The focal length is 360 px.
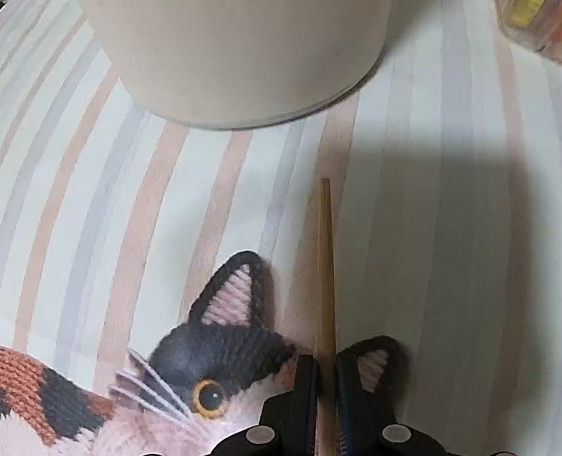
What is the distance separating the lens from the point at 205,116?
171mm

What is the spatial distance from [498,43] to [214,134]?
0.643 feet

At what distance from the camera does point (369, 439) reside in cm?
6.9

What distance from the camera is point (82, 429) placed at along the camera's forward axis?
15.2cm

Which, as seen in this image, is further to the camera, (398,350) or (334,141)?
(334,141)

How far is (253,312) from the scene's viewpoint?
0.158m

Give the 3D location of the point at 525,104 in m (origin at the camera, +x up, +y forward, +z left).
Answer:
(0.082, 0.173, -0.146)

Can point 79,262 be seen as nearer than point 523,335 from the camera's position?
No

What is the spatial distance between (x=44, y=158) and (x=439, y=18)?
275mm

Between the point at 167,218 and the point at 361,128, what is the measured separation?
108 millimetres

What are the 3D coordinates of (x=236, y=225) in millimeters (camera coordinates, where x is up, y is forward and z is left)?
(1, 169, 21)

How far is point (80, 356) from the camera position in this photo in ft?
0.532

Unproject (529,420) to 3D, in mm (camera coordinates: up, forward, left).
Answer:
(-96, 128, -125)

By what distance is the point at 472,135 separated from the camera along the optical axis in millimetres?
170

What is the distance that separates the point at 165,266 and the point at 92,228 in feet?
0.175

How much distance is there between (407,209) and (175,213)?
0.373ft

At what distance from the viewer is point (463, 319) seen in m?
0.147

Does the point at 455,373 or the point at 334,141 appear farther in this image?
the point at 334,141

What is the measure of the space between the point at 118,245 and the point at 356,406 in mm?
144

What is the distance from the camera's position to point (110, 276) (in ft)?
0.561

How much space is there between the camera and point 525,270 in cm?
14.9
